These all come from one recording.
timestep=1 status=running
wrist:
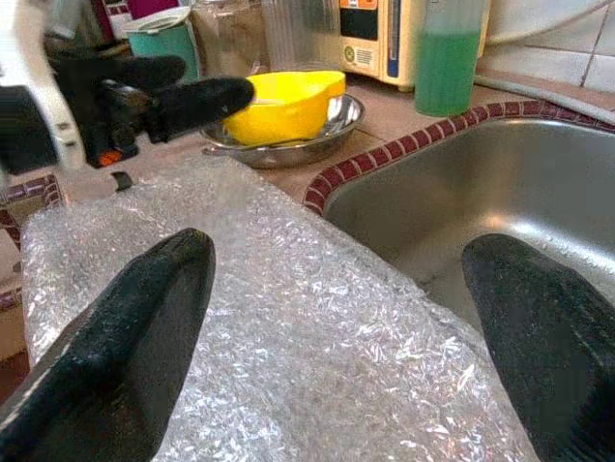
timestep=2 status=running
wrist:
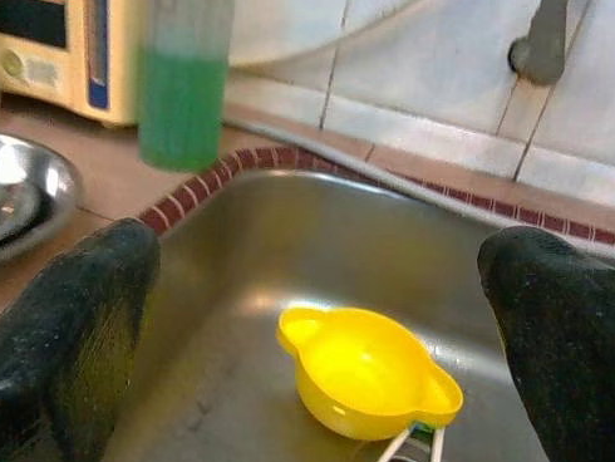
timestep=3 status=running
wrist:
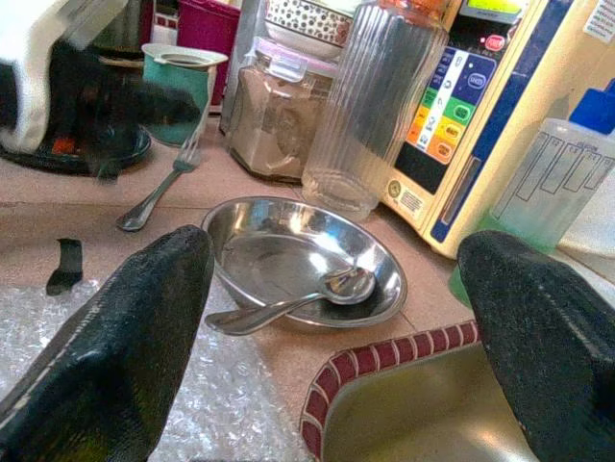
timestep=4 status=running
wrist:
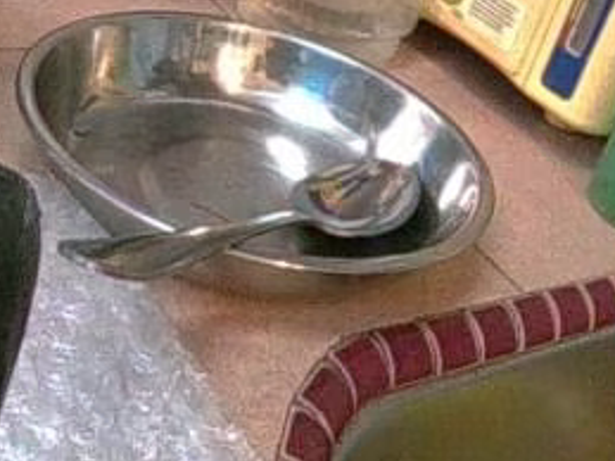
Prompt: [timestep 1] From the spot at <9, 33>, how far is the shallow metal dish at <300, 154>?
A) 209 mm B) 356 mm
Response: A

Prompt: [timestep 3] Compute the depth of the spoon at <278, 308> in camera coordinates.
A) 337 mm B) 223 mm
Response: B

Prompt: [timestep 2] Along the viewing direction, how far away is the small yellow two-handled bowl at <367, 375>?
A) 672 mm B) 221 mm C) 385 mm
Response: C

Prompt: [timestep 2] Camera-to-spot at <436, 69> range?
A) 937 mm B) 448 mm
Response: B

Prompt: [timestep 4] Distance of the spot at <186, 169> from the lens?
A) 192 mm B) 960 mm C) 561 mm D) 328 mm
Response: D

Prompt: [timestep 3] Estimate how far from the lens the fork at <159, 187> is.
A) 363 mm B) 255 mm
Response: A

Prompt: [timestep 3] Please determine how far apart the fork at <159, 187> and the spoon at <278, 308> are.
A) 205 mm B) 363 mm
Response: A

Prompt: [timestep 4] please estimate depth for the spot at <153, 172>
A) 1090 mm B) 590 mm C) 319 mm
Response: C

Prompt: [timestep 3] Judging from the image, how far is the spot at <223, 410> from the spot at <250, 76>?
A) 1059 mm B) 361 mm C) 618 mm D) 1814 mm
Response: B

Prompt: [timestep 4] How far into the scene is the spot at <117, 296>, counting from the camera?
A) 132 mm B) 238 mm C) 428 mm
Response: B

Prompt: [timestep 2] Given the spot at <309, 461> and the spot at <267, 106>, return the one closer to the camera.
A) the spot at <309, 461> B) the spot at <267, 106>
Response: A

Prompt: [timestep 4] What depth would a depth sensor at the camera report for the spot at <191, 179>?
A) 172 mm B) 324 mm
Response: B

